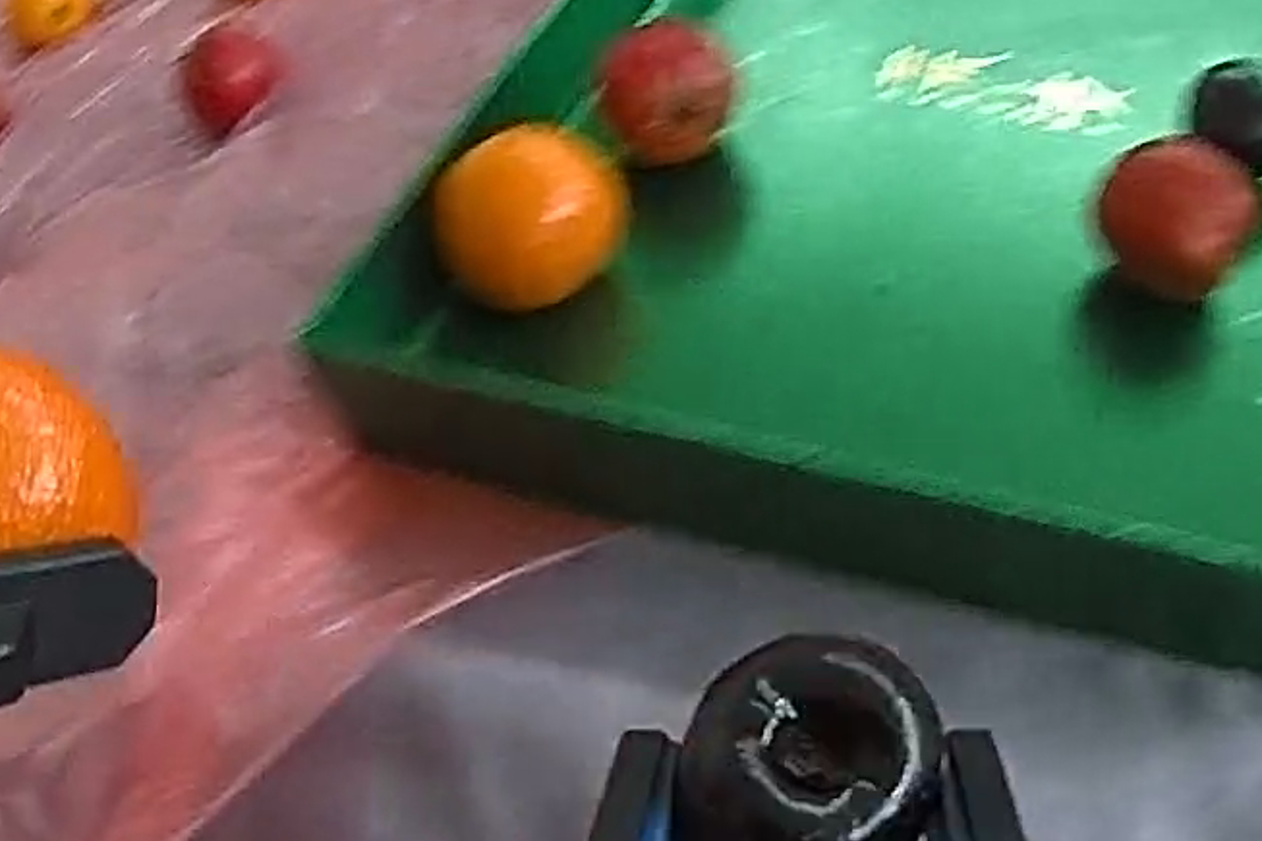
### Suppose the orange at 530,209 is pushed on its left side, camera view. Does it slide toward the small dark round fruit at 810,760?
yes

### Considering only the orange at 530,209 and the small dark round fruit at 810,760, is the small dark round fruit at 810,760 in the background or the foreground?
the foreground

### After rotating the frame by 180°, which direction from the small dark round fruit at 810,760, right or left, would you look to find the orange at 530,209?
right

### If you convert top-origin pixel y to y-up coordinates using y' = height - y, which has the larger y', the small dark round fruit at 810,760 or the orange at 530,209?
the orange

